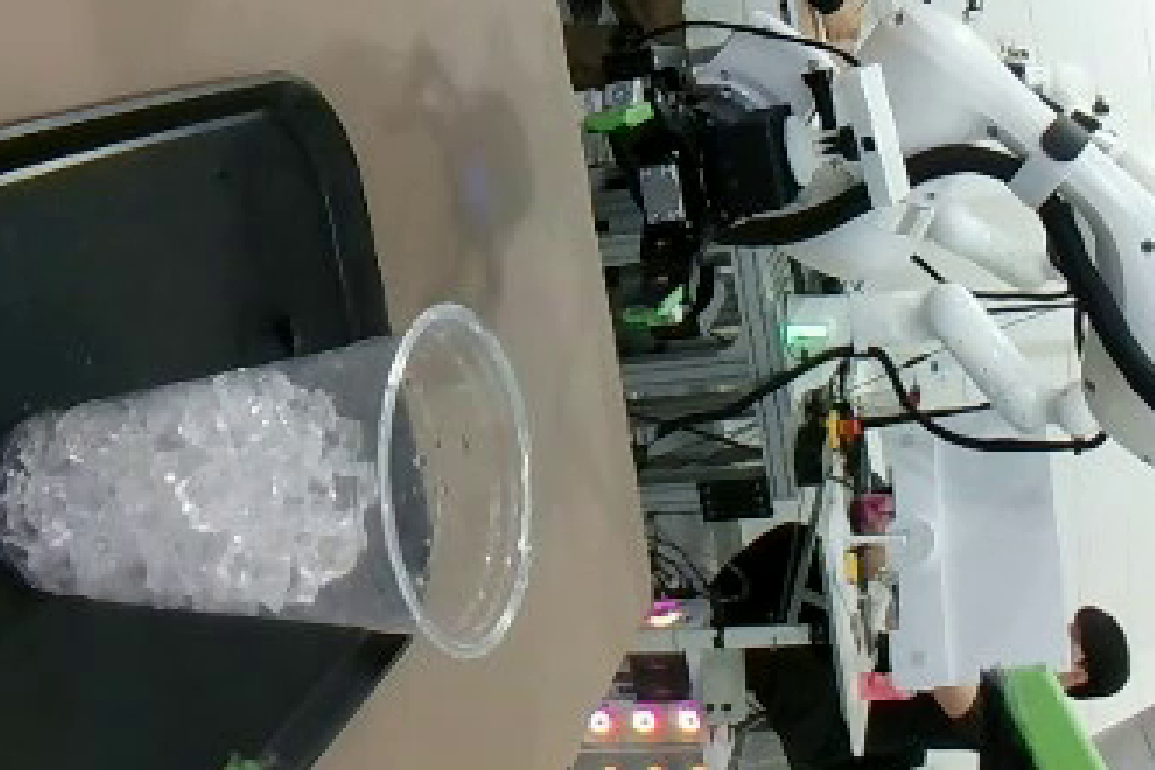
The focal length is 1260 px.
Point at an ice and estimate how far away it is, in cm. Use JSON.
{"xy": [222, 491], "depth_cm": 30.9}
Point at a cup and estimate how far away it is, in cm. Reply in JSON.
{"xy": [344, 484], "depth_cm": 29.5}
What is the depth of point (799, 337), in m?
2.597
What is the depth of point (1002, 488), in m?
2.644
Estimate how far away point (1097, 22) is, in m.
3.702
